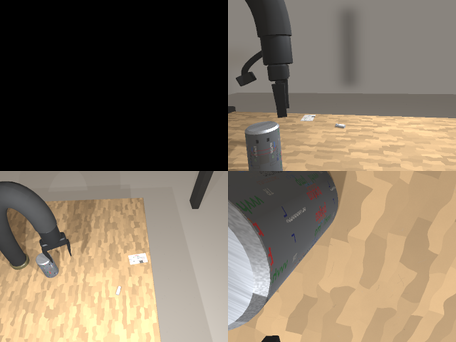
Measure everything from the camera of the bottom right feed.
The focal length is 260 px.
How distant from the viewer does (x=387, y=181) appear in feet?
0.638

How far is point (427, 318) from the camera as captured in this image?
0.238 meters

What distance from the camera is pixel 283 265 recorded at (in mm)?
116

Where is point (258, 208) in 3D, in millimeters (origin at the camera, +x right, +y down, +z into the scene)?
(-30, -18, 106)

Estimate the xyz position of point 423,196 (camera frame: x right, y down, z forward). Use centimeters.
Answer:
(6.3, -4.7, 19.2)

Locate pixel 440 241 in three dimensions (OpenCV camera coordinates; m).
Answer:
(0.081, -0.013, 0.204)

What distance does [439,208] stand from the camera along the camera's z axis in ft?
0.635

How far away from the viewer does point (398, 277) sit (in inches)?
8.92

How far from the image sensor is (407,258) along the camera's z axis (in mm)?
217

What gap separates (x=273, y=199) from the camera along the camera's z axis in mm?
118

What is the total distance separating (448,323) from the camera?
0.236 m

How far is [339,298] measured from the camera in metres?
0.248
